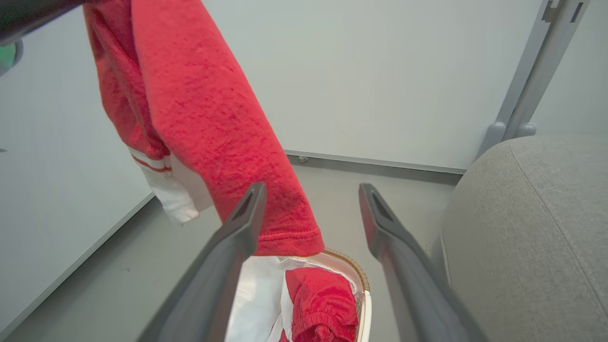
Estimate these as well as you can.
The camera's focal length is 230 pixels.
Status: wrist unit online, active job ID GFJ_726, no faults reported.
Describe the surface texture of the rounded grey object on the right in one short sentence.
It has a fine, woven-looking fabric texture with a visible seam.
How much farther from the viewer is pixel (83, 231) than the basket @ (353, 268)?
Pixel (83, 231) is farther from the camera than the basket @ (353, 268) by 14 centimeters.
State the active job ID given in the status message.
GFJ_726
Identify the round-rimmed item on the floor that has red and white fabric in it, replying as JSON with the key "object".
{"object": "basket"}
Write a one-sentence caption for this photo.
A red garment hangs above a basket holding more red fabric, seen from between two dark gripper fingers.
